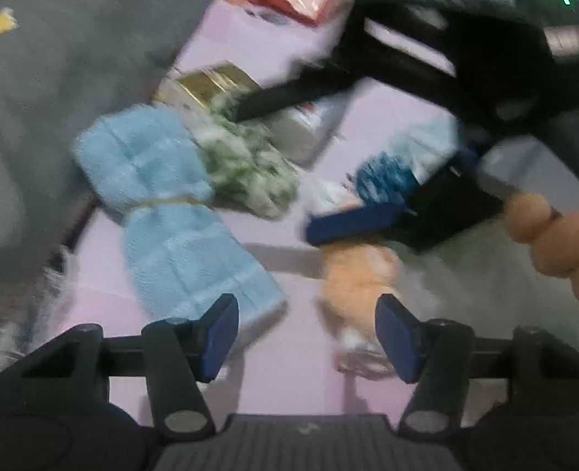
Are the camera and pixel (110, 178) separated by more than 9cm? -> yes
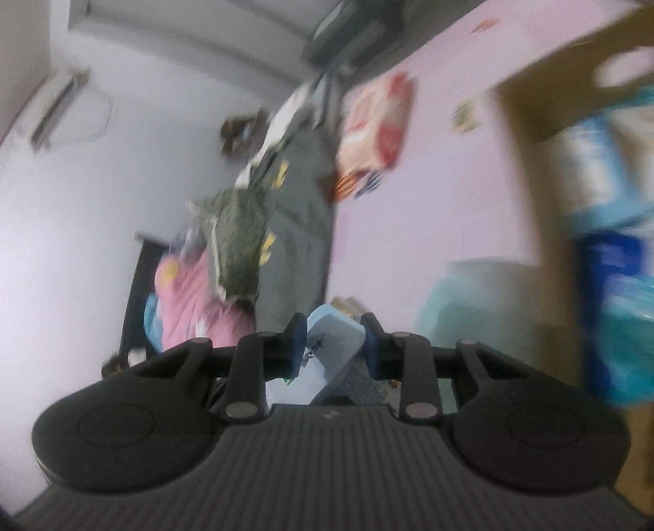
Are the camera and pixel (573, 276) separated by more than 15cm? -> yes
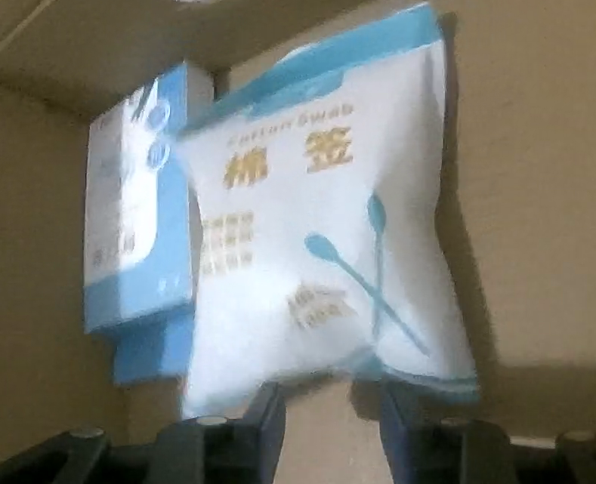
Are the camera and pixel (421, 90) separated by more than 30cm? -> no
